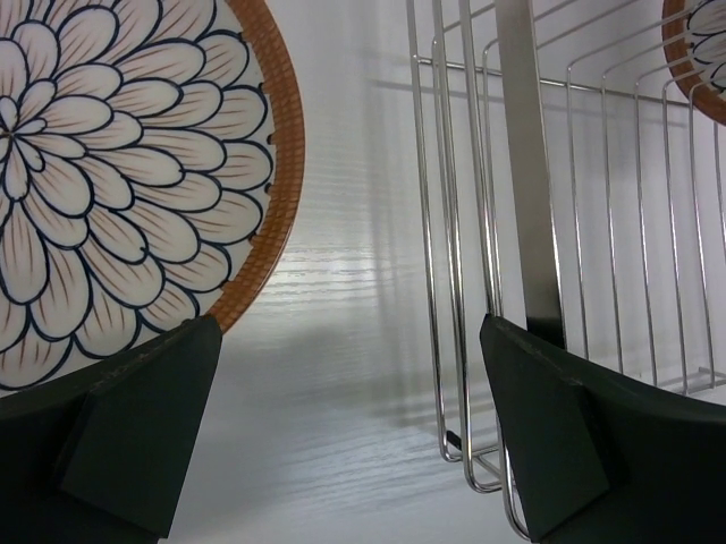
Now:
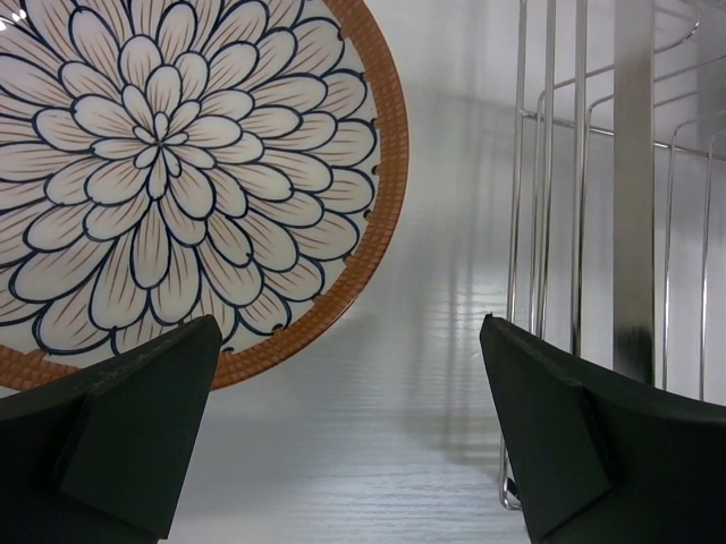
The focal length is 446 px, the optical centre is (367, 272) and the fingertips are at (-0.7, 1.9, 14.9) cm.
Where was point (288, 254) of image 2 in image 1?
[188, 242]
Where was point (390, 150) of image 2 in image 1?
[283, 115]
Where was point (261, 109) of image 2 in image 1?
[132, 84]
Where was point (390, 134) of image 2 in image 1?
[281, 98]
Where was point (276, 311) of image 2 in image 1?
[182, 306]
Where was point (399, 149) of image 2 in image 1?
[293, 113]
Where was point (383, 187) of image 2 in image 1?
[281, 157]
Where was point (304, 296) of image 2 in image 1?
[211, 285]
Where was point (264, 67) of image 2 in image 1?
[127, 35]
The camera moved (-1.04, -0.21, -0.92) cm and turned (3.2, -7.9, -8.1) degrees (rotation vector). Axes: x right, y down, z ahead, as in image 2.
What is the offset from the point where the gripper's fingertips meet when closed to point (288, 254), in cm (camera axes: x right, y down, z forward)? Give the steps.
Same point in image 1: (188, 242)
Lens distortion: small
Corrected for the turn = (188, 242) rotated by (-3.2, 7.9, 8.1) degrees = (260, 248)
Disparity in x = 260 − 288 = -28 px
Pixels from centre = 260 − 367 = -107 px
Depth = (focal length × move right − pixels from centre × move ahead) ÷ disparity = (446 × (-1.04) − (-107) × (-0.92)) ÷ (-28) = (-463.84 − 98.44) ÷ (-28) = -562.28 ÷ (-28) = 20.1 cm
Right of the camera = (x − centre x) × depth ÷ focal length = (288 − 367) × 20.1 ÷ 446 = -3.6 cm
Down from the camera = (y − centre y) × depth ÷ focal length = (254 − 272) × 20.1 ÷ 446 = -0.8 cm
From the fingertips = (right, down, depth) − fingertips = (-3.6, -0.8, 20.1) − (-0.7, 1.9, 14.9) = (-2.9, -2.7, 5.2) cm
Between the fingers? no
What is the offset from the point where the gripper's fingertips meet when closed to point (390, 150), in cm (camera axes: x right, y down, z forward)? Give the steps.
Same point in image 1: (283, 115)
Lens distortion: small
Corrected for the turn = (283, 115) rotated by (-3.2, 7.9, 8.1) degrees = (367, 139)
Disparity in x = 367 − 390 = -23 px
Pixels from centre = 367 − 367 = 0 px
Depth = (focal length × move right − pixels from centre × move ahead) ÷ disparity = (446 × (-1.04) − 0 × (-0.92)) ÷ (-23) = (-463.84 − 0) ÷ (-23) = -463.84 ÷ (-23) = 20.2 cm
Right of the camera = (x − centre x) × depth ÷ focal length = (390 − 367) × 20.2 ÷ 446 = 1.0 cm
Down from the camera = (y − centre y) × depth ÷ focal length = (150 − 272) × 20.2 ÷ 446 = -5.5 cm
From the fingertips = (right, down, depth) − fingertips = (1.0, -5.5, 20.2) − (-0.7, 1.9, 14.9) = (1.7, -7.4, 5.3) cm
Between the fingers? no
